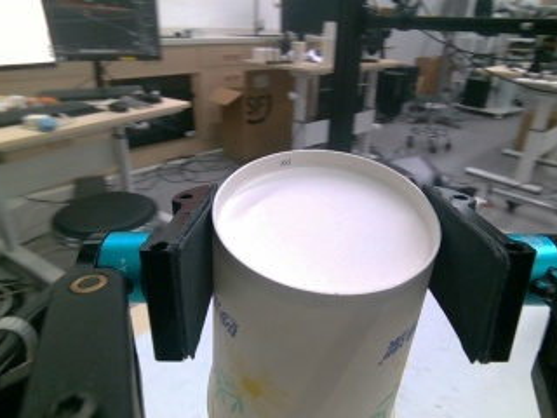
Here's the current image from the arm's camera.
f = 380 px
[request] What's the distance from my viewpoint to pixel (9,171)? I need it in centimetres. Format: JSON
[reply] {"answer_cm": 153.1}
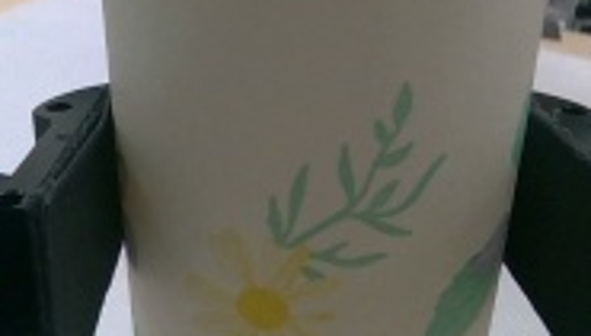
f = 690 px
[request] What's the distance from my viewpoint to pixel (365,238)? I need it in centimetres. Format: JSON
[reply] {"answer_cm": 7.9}
